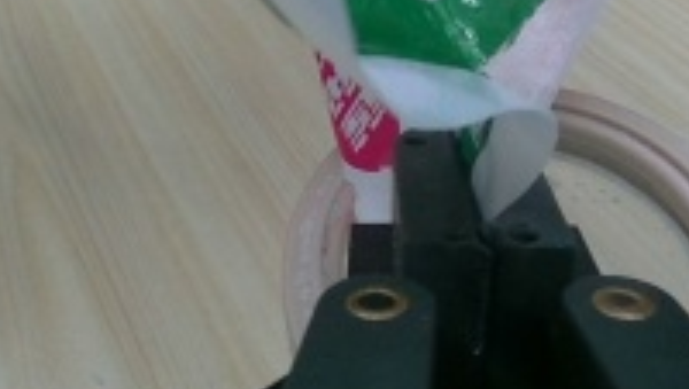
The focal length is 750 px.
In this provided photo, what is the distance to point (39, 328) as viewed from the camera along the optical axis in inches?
8.78

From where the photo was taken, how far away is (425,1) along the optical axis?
0.089m

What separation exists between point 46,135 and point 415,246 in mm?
223

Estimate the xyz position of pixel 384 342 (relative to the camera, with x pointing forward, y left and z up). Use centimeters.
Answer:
(6.8, -0.4, -1.3)

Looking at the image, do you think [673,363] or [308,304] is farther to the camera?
[308,304]

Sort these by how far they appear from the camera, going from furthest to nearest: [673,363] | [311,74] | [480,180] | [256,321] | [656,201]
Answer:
[311,74]
[256,321]
[656,201]
[480,180]
[673,363]

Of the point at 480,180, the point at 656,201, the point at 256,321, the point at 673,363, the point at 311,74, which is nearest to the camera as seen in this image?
the point at 673,363

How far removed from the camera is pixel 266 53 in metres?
0.292

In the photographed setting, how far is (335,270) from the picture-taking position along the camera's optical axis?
0.102 meters

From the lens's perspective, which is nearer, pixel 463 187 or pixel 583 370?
pixel 583 370

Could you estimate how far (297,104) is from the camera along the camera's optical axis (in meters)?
0.274

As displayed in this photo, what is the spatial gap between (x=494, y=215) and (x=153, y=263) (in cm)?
16.6

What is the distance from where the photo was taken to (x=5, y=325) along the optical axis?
0.224 meters

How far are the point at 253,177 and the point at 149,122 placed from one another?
0.048 metres

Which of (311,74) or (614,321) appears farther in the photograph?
(311,74)

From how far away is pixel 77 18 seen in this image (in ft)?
1.020

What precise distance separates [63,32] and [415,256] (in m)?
0.266

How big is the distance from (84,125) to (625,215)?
0.201m

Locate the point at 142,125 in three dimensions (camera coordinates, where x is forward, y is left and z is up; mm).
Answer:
(271, 72, 25)

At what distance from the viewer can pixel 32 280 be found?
0.233 metres

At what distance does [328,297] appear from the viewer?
74 millimetres

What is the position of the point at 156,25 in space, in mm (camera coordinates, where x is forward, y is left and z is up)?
(306, 76, 69)

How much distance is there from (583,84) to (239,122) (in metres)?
0.127
